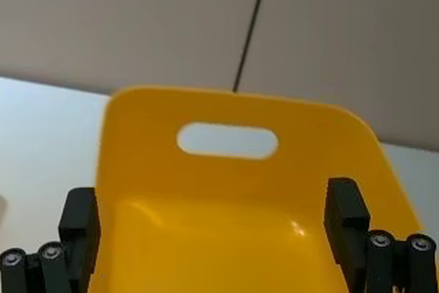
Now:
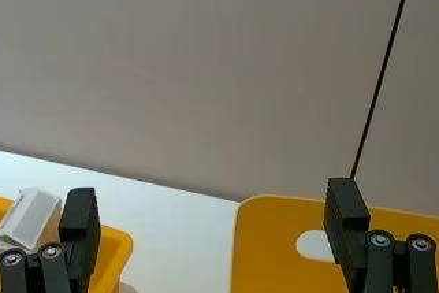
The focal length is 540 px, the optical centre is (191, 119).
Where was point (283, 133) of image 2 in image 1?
[167, 21]
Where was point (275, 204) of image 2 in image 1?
[151, 96]
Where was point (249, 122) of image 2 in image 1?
[128, 10]
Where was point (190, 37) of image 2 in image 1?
out of view
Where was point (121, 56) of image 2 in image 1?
out of view
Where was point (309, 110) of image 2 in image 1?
out of view
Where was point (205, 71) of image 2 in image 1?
out of view
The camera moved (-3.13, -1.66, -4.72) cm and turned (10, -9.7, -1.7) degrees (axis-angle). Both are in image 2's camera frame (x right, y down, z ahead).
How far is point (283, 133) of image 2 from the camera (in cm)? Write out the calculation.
Same point in image 1: (167, 21)
Lens distortion: small
Without the rotation = (167, 21) rotated by (-10, 9.7, 1.7) degrees = (260, 117)
Shift in x = 260 − 283 = -23 px
Pixels from centre = 260 − 191 = 69 px
Depth = (focal length × move right − pixels from centre × move ahead) / shift = (540 × (-3.13) − 69 × (-4.72)) / (-23) = (-1690.2 − (-325.68)) / (-23) = -1364.52 / (-23) = 59.3 cm
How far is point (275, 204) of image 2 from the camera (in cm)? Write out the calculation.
Same point in image 1: (151, 96)
Lens distortion: small
Without the rotation = (151, 96) rotated by (-10, 9.7, 1.7) degrees = (242, 191)
Shift in x = 242 − 275 = -33 px
Pixels from centre = 242 − 191 = 51 px
Depth = (focal length × move right − pixels from centre × move ahead) / shift = (540 × (-3.13) − 51 × (-4.72)) / (-33) = (-1690.2 − (-240.72)) / (-33) = -1449.48 / (-33) = 43.9 cm
